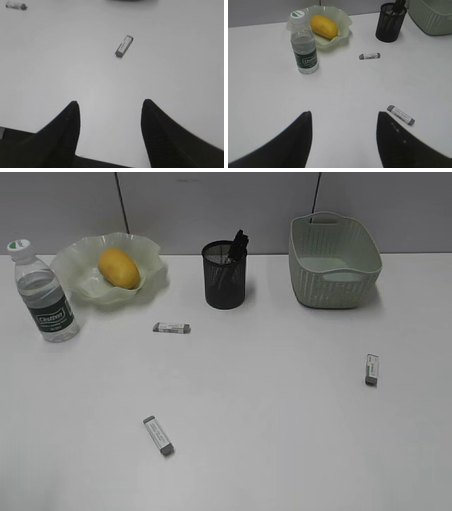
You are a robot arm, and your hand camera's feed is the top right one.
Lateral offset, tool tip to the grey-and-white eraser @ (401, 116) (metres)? 0.140 to the right
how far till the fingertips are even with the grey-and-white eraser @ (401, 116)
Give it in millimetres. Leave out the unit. 247
